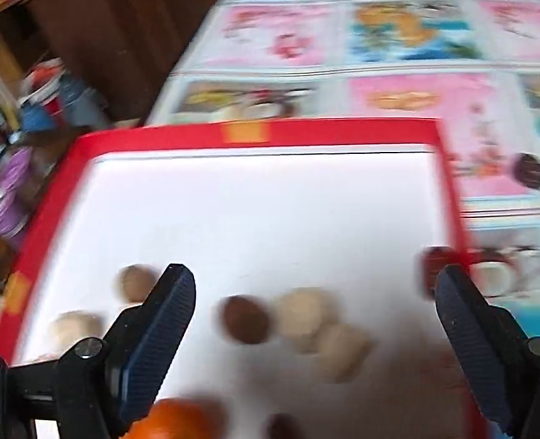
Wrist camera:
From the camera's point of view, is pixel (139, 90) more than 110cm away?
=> yes
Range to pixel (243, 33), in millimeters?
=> 376mm
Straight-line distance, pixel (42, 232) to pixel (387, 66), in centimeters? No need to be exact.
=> 30cm
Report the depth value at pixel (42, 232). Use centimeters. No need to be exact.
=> 24cm
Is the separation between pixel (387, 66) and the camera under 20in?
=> yes
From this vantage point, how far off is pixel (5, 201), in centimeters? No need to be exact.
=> 45cm
